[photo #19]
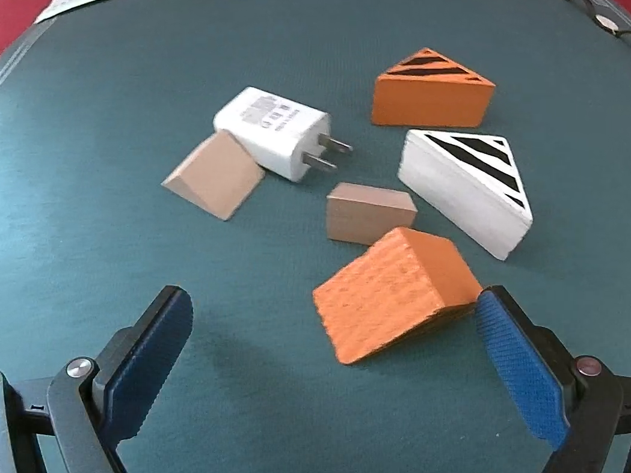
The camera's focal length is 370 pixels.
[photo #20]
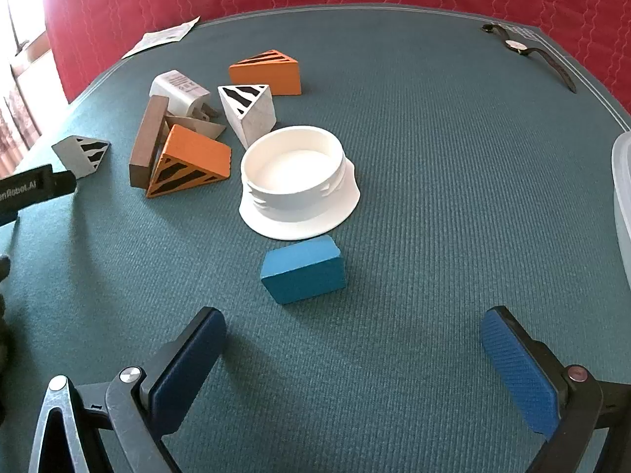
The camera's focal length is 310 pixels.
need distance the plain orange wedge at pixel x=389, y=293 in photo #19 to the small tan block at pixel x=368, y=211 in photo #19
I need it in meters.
As the crow flies, the plain orange wedge at pixel x=389, y=293 in photo #19 to the small tan block at pixel x=368, y=211 in photo #19 is 0.031 m.
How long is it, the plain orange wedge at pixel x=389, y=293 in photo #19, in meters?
Measured along its longest side, the plain orange wedge at pixel x=389, y=293 in photo #19 is about 0.053 m.
